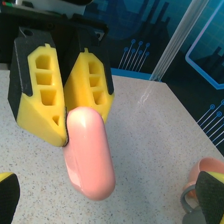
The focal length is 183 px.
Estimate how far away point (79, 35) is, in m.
0.142
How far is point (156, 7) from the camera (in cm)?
69.4
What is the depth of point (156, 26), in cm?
74.9
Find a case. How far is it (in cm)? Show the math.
Location: (90, 158)
Opposite edges: (77, 108), (96, 200)
Span in pixels = sqrt((96 - 77)**2 + (200 - 108)**2) = 94 px
True span ~ 5.6 cm
Depth = focal length * true span / span in pixels = 183 * 5.6 / 94 = 10.9 cm
